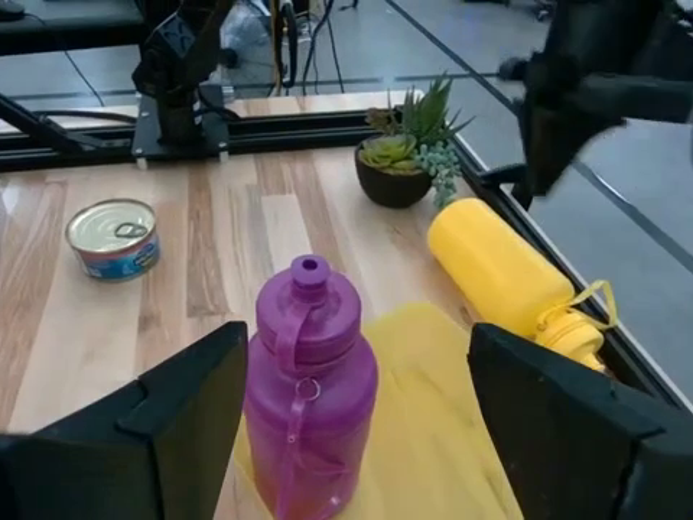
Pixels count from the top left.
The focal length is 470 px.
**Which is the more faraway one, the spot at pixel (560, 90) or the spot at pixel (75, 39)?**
the spot at pixel (75, 39)

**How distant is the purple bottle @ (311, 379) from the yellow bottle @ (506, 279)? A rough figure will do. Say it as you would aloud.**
twenty-six centimetres

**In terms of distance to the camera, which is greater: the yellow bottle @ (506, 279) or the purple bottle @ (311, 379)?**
the yellow bottle

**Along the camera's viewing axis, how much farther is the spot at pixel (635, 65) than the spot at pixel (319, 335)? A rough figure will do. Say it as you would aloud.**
fifteen centimetres

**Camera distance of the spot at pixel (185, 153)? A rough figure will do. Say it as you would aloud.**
sixty centimetres

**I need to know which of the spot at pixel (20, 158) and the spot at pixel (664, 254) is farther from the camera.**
the spot at pixel (664, 254)

